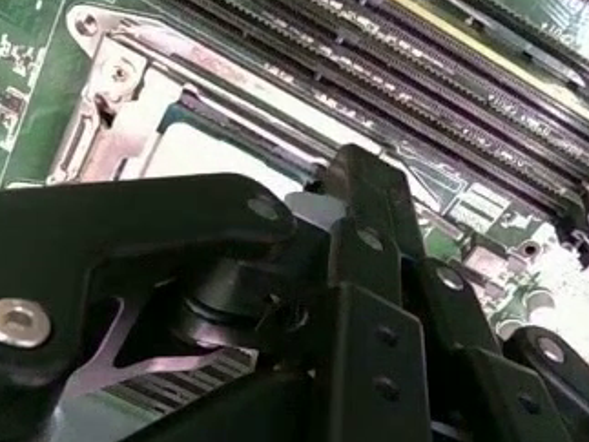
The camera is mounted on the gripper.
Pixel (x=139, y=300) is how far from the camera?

4 inches

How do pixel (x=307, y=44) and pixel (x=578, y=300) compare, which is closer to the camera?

pixel (x=307, y=44)

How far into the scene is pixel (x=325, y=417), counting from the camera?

3 inches

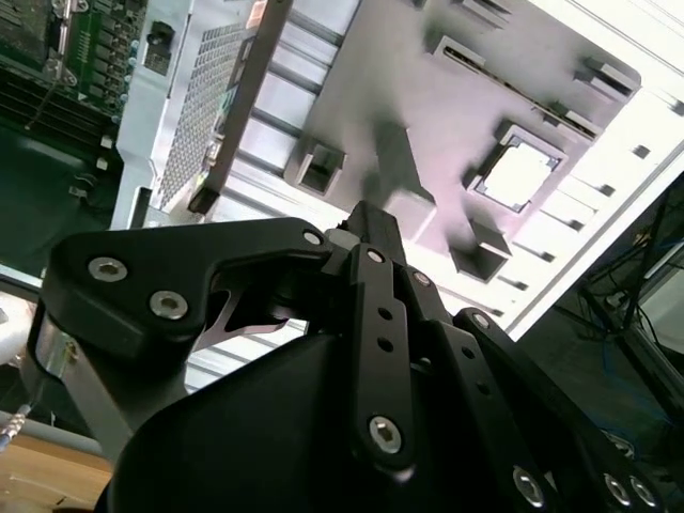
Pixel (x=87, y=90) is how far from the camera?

13 inches

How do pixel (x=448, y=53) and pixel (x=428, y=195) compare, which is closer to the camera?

pixel (x=428, y=195)

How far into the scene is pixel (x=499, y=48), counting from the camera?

12 inches

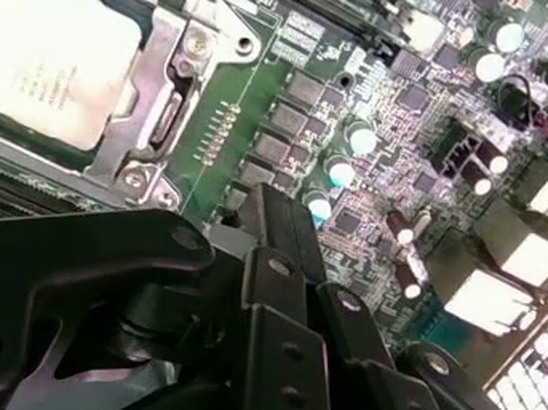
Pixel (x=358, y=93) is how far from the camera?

8 inches

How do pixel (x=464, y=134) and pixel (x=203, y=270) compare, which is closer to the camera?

pixel (x=203, y=270)

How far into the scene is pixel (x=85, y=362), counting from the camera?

4 inches

